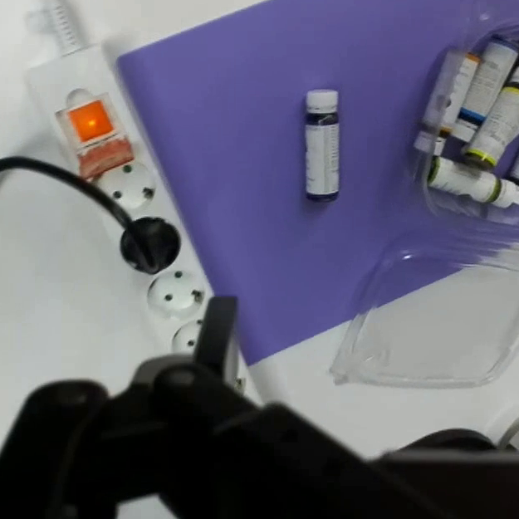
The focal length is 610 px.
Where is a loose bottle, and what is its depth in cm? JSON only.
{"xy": [322, 145], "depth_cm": 43.0}
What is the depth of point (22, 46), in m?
0.379
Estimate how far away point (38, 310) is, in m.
0.439
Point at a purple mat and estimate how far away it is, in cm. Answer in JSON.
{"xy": [254, 159], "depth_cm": 44.4}
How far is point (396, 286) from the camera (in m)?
0.516
